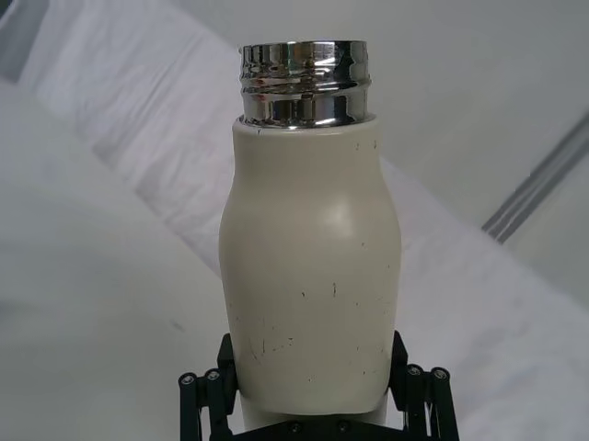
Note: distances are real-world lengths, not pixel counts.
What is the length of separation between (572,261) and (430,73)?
45.5 cm

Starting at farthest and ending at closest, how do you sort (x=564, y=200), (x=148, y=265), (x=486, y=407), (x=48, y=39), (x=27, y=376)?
(x=48, y=39), (x=564, y=200), (x=486, y=407), (x=148, y=265), (x=27, y=376)

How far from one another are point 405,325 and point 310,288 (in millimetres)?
482

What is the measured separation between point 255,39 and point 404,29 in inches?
12.09

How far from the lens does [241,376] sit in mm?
149

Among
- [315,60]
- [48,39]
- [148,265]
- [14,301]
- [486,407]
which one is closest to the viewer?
[315,60]

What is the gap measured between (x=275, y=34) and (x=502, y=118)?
1.613 ft

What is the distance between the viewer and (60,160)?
1.826ft

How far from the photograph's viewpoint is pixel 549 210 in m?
0.686

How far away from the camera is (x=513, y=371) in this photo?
20.06 inches

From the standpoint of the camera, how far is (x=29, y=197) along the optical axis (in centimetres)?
43.3

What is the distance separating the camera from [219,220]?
649 mm

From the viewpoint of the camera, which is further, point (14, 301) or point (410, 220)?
point (410, 220)

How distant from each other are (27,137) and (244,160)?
0.598 metres

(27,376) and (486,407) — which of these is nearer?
(27,376)

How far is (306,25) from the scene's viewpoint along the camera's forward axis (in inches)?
29.44

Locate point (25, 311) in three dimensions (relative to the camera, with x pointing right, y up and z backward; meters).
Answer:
(-0.227, -0.072, -0.300)

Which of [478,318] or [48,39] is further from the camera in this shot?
[48,39]

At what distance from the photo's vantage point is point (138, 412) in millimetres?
291

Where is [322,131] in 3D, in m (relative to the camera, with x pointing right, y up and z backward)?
(0.007, 0.027, -0.104)

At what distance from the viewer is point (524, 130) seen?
69.4 centimetres

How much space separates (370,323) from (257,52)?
98 millimetres

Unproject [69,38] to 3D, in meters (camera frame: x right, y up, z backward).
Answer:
(-0.477, 0.395, -0.751)
